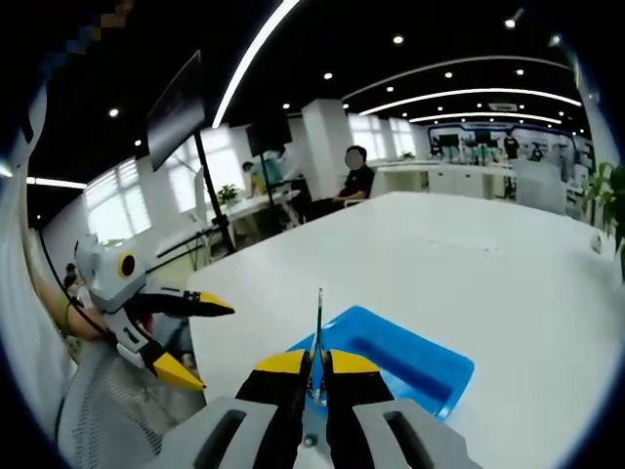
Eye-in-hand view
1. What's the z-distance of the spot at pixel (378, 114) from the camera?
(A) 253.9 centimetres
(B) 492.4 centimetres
(B)
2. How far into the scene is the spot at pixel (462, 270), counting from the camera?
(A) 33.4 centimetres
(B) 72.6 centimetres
(A)
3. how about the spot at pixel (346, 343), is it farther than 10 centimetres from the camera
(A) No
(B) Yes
(B)
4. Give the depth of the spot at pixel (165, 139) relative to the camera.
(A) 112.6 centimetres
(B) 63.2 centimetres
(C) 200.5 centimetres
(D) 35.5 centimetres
(B)
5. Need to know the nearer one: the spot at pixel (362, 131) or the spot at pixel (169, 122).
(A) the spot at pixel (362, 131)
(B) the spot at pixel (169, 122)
(B)
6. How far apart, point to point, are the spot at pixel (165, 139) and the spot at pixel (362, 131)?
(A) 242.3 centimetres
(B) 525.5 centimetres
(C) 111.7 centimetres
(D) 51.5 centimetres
(B)
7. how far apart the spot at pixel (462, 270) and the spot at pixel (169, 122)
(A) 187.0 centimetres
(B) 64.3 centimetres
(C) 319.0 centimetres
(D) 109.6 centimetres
(D)
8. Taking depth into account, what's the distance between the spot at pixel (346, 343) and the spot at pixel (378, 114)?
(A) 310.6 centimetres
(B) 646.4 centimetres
(B)
